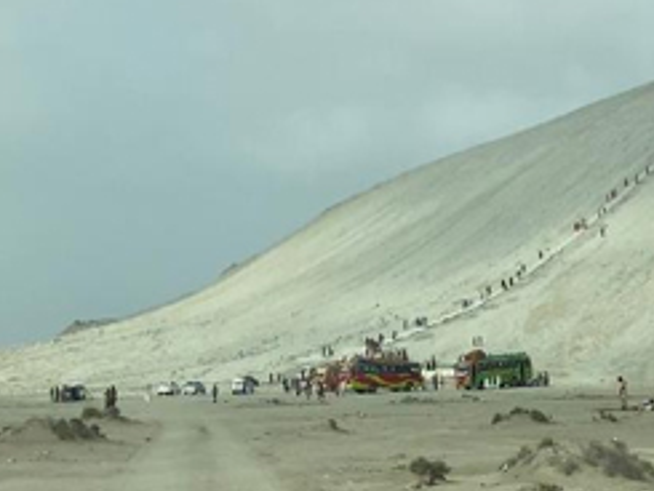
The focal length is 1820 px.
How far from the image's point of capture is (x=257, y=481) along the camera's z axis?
3538 cm

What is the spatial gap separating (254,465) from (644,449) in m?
9.51

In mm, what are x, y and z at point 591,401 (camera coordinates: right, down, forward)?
(11440, 6790, 78580)

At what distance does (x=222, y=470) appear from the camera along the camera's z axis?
39.0m

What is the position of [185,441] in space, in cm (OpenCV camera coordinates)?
(-407, 572, 5431)

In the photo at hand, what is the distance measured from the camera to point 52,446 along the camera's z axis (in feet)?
163

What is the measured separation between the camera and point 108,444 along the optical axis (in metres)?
52.4

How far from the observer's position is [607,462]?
32155mm

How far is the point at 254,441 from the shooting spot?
2097 inches

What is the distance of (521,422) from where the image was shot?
5686 centimetres

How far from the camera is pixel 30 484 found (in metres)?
36.7

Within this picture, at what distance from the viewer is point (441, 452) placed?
44.8m

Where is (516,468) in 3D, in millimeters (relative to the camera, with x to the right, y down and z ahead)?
(3530, 4154, 33934)
